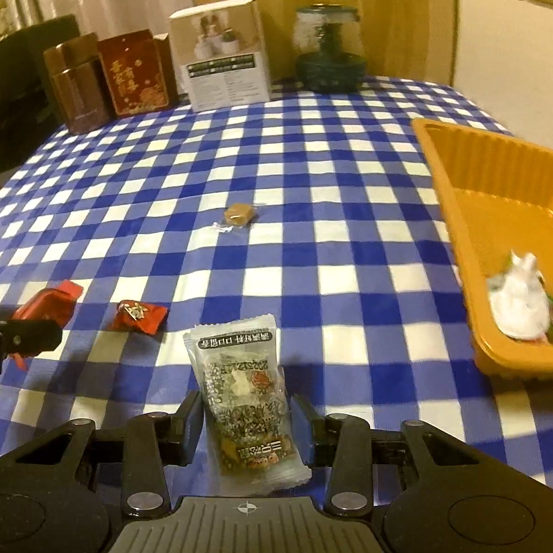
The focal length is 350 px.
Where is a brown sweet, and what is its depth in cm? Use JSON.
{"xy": [238, 214], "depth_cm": 29.3}
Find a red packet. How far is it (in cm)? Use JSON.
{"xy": [135, 315], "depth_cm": 23.6}
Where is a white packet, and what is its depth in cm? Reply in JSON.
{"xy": [233, 357], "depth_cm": 14.2}
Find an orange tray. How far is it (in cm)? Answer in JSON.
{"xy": [507, 193], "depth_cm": 27.5}
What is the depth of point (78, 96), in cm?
49.4
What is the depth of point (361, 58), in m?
0.446
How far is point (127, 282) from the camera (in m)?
0.278
